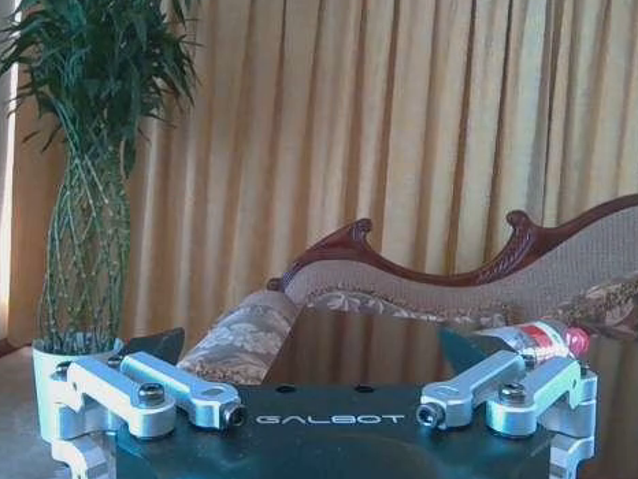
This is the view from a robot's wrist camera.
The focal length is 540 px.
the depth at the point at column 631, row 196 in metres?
1.94 metres
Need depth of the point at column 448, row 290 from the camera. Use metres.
1.98 metres
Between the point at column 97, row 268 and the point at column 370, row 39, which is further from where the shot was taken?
The point at column 370, row 39
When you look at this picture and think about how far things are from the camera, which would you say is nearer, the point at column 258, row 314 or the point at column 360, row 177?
The point at column 258, row 314
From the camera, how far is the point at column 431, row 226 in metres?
2.52 metres
